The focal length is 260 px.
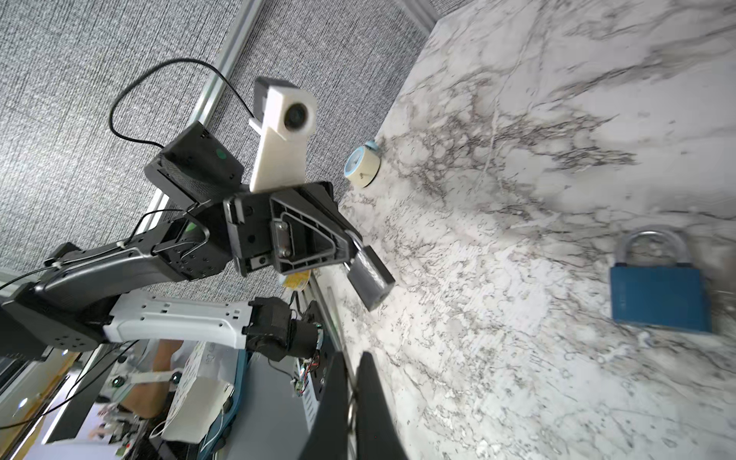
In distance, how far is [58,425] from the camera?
2.202 ft

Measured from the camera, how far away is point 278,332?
44.1cm

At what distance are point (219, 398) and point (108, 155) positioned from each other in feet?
2.242

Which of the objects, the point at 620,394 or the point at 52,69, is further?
the point at 52,69

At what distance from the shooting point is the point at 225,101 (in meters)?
0.624

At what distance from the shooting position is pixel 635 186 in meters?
0.220

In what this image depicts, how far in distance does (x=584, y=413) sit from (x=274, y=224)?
271 mm

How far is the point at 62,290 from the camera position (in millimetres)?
310

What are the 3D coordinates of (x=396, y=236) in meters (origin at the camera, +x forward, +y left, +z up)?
(0.460, -0.070, -0.027)

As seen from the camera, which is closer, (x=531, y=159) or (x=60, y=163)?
(x=531, y=159)

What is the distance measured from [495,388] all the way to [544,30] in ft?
1.465

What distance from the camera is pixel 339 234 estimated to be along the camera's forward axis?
17.4 cm

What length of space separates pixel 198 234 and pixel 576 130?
43.7cm

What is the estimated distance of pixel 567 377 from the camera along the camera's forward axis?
0.680 feet

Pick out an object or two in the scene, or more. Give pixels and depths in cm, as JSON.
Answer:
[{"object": "dark padlock", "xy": [370, 279], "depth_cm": 15.7}]

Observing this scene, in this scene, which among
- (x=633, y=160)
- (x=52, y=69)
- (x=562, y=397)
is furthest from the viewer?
(x=52, y=69)

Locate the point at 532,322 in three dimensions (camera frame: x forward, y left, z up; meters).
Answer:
(0.241, -0.165, -0.089)

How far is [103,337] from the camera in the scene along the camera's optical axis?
36.5cm
